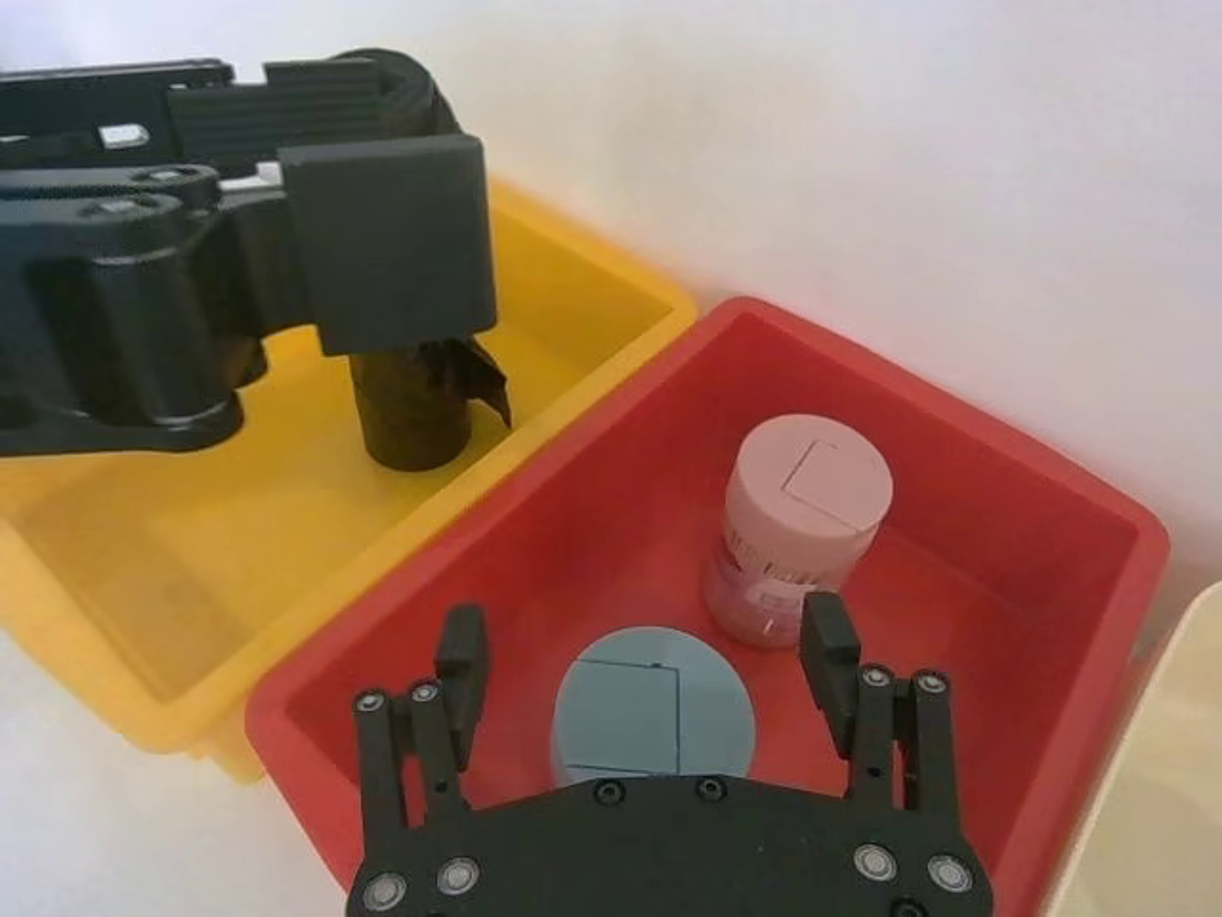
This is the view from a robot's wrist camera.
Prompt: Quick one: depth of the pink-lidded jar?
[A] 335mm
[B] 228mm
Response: [B]

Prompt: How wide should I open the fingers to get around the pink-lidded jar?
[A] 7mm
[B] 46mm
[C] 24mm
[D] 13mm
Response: [B]

